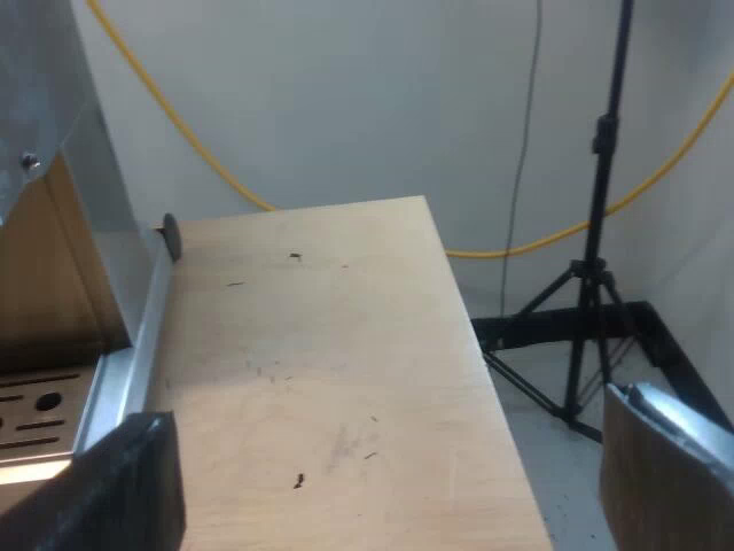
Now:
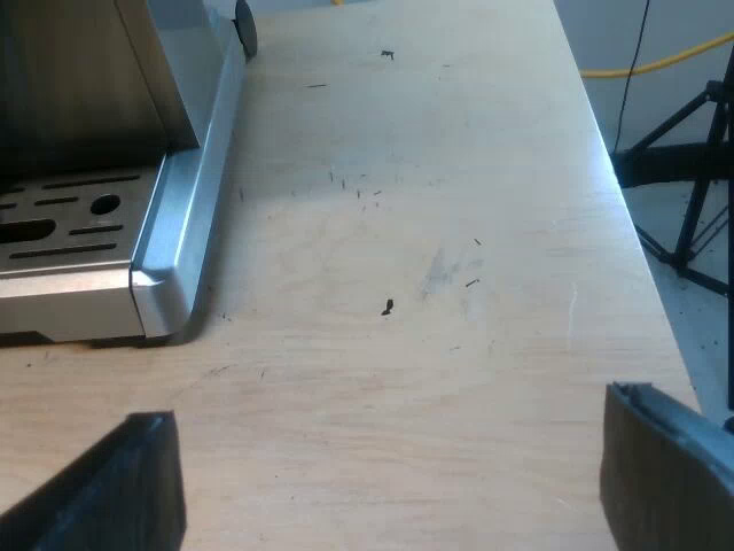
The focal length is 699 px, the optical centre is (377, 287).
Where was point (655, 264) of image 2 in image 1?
[547, 418]
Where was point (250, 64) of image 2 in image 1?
[175, 266]
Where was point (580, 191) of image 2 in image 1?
[456, 372]
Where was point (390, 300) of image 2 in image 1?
[301, 474]
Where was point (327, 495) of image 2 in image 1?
out of view
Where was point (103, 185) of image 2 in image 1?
[47, 383]
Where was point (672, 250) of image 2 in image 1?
[561, 405]
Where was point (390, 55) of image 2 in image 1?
[298, 257]
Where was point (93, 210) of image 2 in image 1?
[38, 407]
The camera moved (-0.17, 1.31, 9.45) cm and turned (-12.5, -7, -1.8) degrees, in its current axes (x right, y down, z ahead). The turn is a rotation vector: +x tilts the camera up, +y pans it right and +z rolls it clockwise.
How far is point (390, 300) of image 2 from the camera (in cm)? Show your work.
In image 1: (301, 474)
Lens distortion: small
Without the rotation = (301, 474) rotated by (12.5, 7, 1.8) degrees = (385, 315)
Disparity in y = 315 − 300 = 15 px
Pixels from centre = 315 − 287 = 28 px
Depth = (focal length × move down − pixels from centre × move ahead) ÷ disparity = (699 × 1.31 − 28 × 9.45) ÷ 15 = (915.69 − 264.6) ÷ 15 = 651.09 ÷ 15 = 43.4 cm
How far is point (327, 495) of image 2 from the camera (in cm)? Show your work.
In image 1: out of view, so can't triangulate
Depth by eye ≈ 35.9 cm
